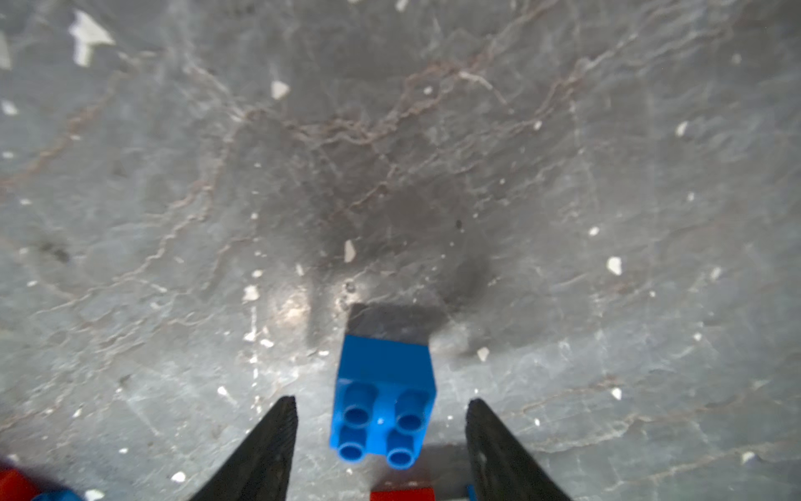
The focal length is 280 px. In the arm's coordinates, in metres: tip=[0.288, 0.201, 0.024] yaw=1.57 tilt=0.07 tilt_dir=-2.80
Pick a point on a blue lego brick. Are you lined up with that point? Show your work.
Blue lego brick: pixel (385, 393)
Where the gripper would land: (387, 411)
Gap right in the picture ≈ 0.000 m
Gap up in the picture ≈ 0.012 m
Picture right, in the arm's axes = (cos(yaw), sin(yaw)) = (cos(1.57), sin(1.57)) = (0.001, 1.000)
Picture up, in the arm's axes = (-sin(yaw), cos(yaw)) = (-1.000, 0.001)
Move = gap right × picture right + gap up × picture up = 0.000 × (0.001, 1.000) + 0.012 × (-1.000, 0.001) = (-0.012, 0.000) m
New position = tip + move = (0.288, 0.201) + (-0.012, 0.000) = (0.276, 0.201) m
Distance to move = √((-0.012)² + 0.000²) = 0.012 m
Lined up (within 0.02 m)? 0.012 < 0.02, so yes
